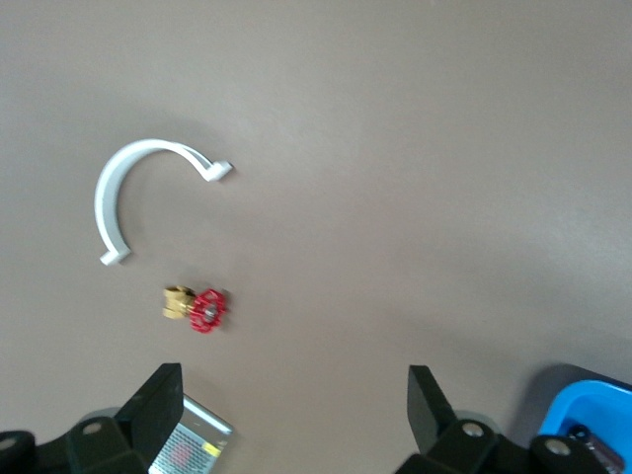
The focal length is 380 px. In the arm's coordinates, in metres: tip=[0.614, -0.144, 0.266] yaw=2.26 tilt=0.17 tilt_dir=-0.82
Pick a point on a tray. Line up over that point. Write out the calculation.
Tray: pixel (597, 405)
Going straight down, the gripper lands at: (352, 271)
Offset right in the image ≈ 0.258 m
Offset up in the image ≈ -0.138 m
Image right, in the arm's axes = (cos(yaw), sin(yaw)) = (cos(2.26), sin(2.26)) = (-0.636, 0.772)
Image up, in the arm's axes = (-sin(yaw), cos(yaw)) = (-0.772, -0.636)
Move = offset right × image right + offset up × image up = 0.258 × (-0.636, 0.772) + (-0.138) × (-0.772, -0.636) = (-0.058, 0.287) m
Target = tip + move = (0.614, -0.144) + (-0.058, 0.287) = (0.556, 0.143) m
Distance to move = √((-0.058)² + 0.287²) = 0.293 m
Lined up to begin with (within 0.02 m)? 0.293 ≥ 0.02, so no
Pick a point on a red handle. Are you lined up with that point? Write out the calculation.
Red handle: pixel (195, 307)
Going straight down, the gripper lands at: (352, 271)
Offset right in the image ≈ -0.173 m
Offset up in the image ≈ -0.037 m
Image right, in the arm's axes = (cos(yaw), sin(yaw)) = (cos(2.26), sin(2.26)) = (-0.636, 0.772)
Image up, in the arm's axes = (-sin(yaw), cos(yaw)) = (-0.772, -0.636)
Move = offset right × image right + offset up × image up = -0.173 × (-0.636, 0.772) + (-0.037) × (-0.772, -0.636) = (0.139, -0.110) m
Target = tip + move = (0.614, -0.144) + (0.139, -0.110) = (0.753, -0.254) m
Distance to move = √(0.139² + (-0.110)²) = 0.177 m
Lined up (within 0.02 m)? 0.177 ≥ 0.02, so no
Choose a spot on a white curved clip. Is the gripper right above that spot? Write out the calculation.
White curved clip: pixel (107, 196)
Going straight down, the gripper lands at: (352, 271)
Offset right in the image ≈ -0.296 m
Offset up in the image ≈ 0.091 m
Image right, in the arm's axes = (cos(yaw), sin(yaw)) = (cos(2.26), sin(2.26)) = (-0.636, 0.772)
Image up, in the arm's axes = (-sin(yaw), cos(yaw)) = (-0.772, -0.636)
Move = offset right × image right + offset up × image up = -0.296 × (-0.636, 0.772) + 0.091 × (-0.772, -0.636) = (0.118, -0.286) m
Target = tip + move = (0.614, -0.144) + (0.118, -0.286) = (0.732, -0.430) m
Distance to move = √(0.118² + (-0.286)²) = 0.309 m
Lined up (within 0.02 m)? 0.309 ≥ 0.02, so no
